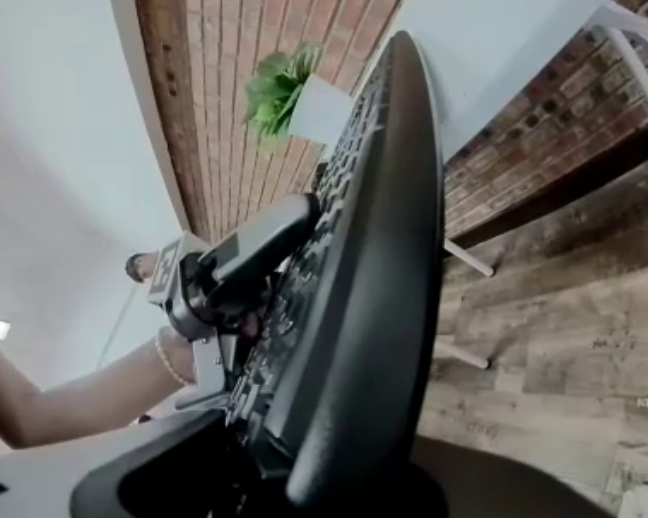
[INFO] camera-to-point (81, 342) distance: 2.05 m
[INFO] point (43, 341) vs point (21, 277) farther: point (43, 341)
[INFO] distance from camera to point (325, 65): 0.64 m
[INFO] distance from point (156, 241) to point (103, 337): 1.44 m
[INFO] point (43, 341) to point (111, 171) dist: 2.61 m
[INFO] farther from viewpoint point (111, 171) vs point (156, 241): point (156, 241)
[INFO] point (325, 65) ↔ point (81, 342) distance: 3.45 m
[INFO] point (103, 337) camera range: 2.20 m
